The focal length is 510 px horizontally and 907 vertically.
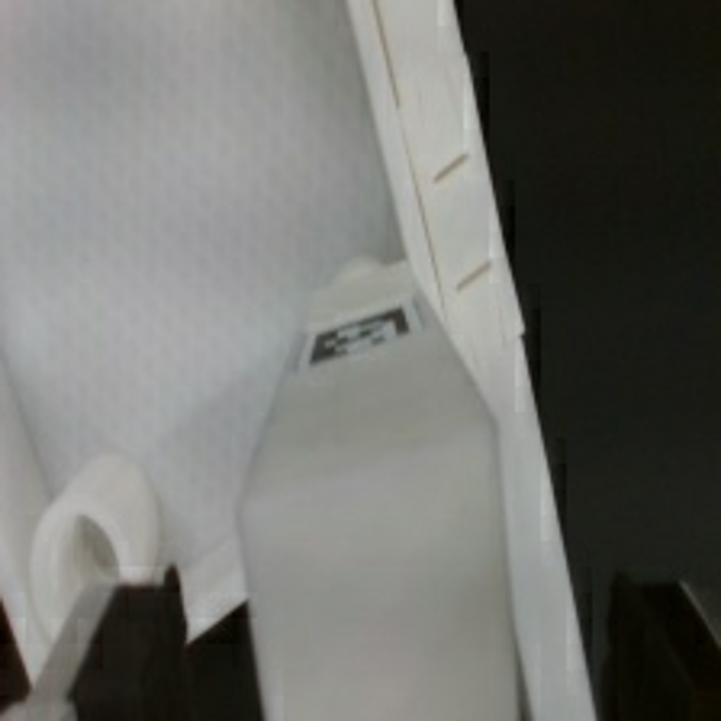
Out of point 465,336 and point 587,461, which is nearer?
point 465,336

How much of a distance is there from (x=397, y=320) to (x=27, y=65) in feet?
0.481

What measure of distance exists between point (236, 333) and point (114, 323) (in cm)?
4.3

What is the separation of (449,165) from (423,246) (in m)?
0.016

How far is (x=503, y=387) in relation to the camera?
0.163 m

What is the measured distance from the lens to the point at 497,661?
2.45 inches

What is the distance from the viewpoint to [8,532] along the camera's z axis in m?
0.168

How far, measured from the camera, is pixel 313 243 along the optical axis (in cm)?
18.1

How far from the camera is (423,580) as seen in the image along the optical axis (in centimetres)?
6.1

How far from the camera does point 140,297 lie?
0.182m

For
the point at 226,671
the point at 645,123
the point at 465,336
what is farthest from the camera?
the point at 226,671

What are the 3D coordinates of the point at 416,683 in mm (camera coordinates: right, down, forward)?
(6, 23, 62)

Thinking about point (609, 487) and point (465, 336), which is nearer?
point (465, 336)

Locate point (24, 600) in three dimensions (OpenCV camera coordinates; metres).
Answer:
(-0.113, 0.046, 0.168)

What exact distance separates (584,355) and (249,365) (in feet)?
0.407

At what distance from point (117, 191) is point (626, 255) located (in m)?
0.182

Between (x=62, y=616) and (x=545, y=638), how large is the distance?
165 millimetres

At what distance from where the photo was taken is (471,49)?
17.7 centimetres

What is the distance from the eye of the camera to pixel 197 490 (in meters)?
0.191

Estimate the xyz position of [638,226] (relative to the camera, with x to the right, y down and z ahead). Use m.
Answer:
(0.099, -0.026, 0.185)

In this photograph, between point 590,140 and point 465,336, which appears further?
point 590,140

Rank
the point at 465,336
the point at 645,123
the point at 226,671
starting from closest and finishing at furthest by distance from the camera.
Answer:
the point at 465,336, the point at 645,123, the point at 226,671

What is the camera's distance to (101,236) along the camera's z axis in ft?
0.587
